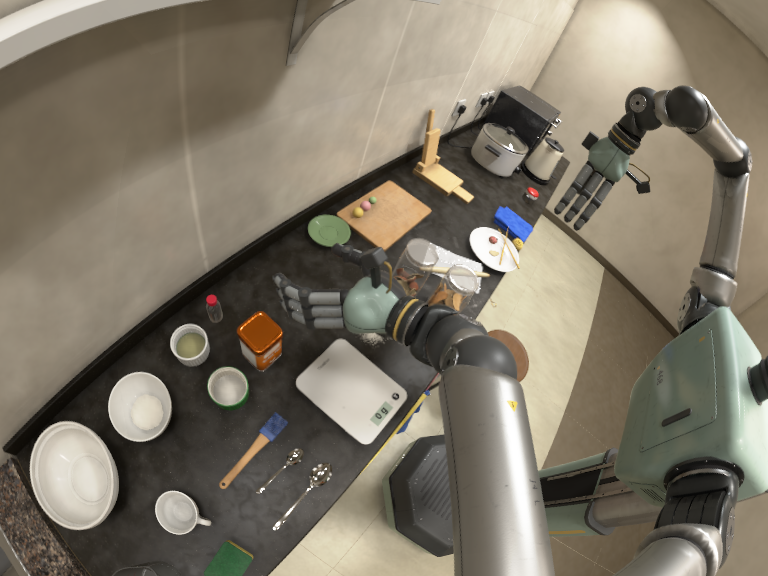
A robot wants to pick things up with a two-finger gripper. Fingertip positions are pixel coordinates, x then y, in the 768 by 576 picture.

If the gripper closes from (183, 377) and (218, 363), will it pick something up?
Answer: No

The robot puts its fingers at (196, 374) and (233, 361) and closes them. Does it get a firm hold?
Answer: No

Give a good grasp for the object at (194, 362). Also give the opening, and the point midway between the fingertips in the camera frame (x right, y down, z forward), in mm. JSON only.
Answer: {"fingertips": [[177, 364], [212, 351]], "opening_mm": 90, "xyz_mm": [-429, 159, 692]}

